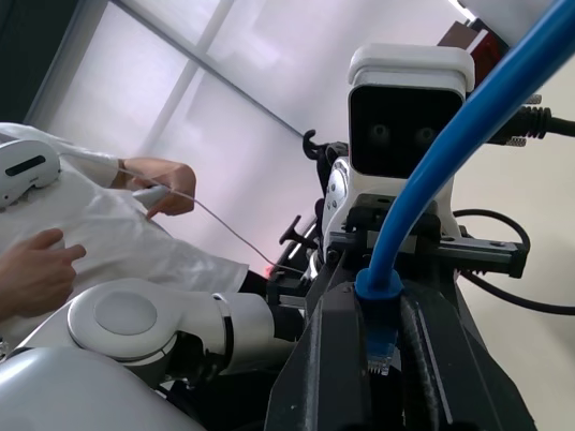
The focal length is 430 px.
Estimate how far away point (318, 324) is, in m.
0.07
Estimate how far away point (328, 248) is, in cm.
17.3
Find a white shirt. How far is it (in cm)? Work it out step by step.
Pixel: (99, 219)
Edge pixels: (21, 200), (243, 281)
Size in the image = sqrt((243 - 21)^2 + (281 - 200)^2) = 236 px
Physical size ≈ 44.8 cm
Distance = focal length * physical size / size in the image = 430 * 44.8 / 236 = 81.6 cm
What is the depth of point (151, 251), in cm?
85.4
